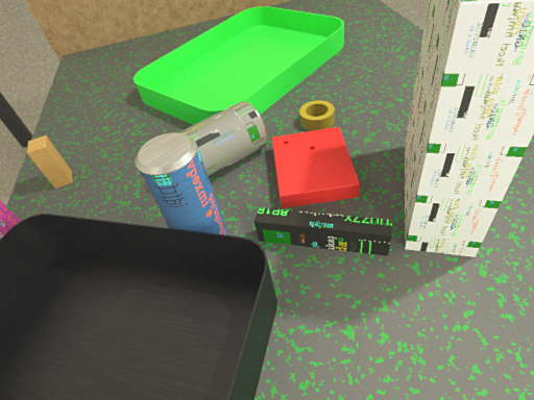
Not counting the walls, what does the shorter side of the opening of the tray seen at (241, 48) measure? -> Roughly 9 inches.
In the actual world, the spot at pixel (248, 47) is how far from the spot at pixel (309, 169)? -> Roughly 16 inches.
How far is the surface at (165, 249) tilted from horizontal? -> Roughly 90°.
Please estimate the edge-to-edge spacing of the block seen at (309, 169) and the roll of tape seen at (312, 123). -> Roughly 1 inch.
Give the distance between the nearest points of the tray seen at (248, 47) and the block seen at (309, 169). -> Roughly 3 inches.
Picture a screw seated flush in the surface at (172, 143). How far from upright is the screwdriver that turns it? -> Roughly 0°.
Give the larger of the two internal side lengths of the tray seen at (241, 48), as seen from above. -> Roughly 13 inches.
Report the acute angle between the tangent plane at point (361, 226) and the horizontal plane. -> Roughly 2°.
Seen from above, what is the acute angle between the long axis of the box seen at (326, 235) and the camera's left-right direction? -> Roughly 14°.
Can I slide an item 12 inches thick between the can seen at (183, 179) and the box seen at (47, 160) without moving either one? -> No.
